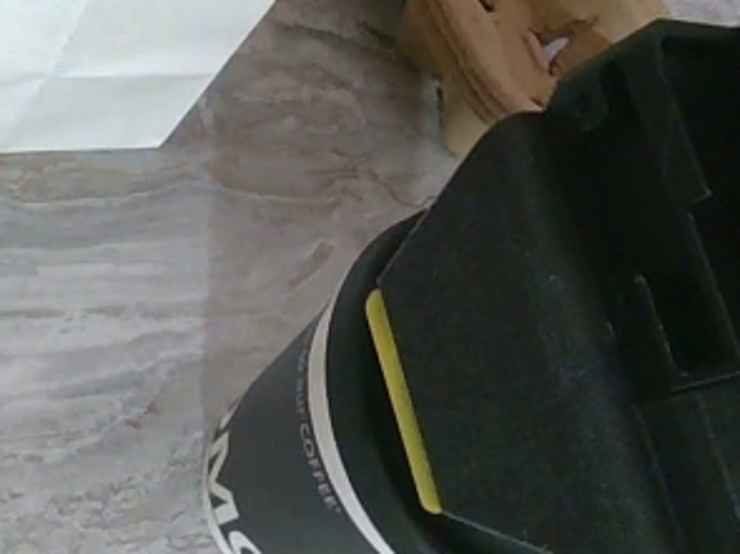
### Tell me the distance from the viewpoint to the coffee cup at pixel column 289, row 497. [cm]
The distance from the camera to the coffee cup at pixel column 289, row 497 is 22.5 centimetres.

### Tell me the distance from the viewpoint to pixel column 467, row 259. [cm]
Judging by eye, pixel column 467, row 259 is 13.9 centimetres from the camera.

### If you measured from the camera, would pixel column 703, row 507 or pixel column 380, row 419 be closer?
Looking at pixel column 703, row 507 and pixel column 380, row 419, what sits nearer the lens is pixel column 703, row 507.

### Pixel column 66, row 387 is how far from the camera, in cm?
From where the picture was taken, pixel column 66, row 387 is about 28.0 centimetres away.

### Roughly how far is pixel column 66, row 387 from the coffee cup at pixel column 289, row 497 in the actual scene, in cm?
From pixel column 66, row 387 to the coffee cup at pixel column 289, row 497 it is 9.1 centimetres.

### Which sits closer to the camera, pixel column 588, row 444 or pixel column 136, row 354, in this frame?
In the comparison between pixel column 588, row 444 and pixel column 136, row 354, the closer to the camera is pixel column 588, row 444.

### Camera distance of pixel column 598, row 354, in cm?
The z-distance from the camera to pixel column 598, row 354 is 12.8 centimetres.

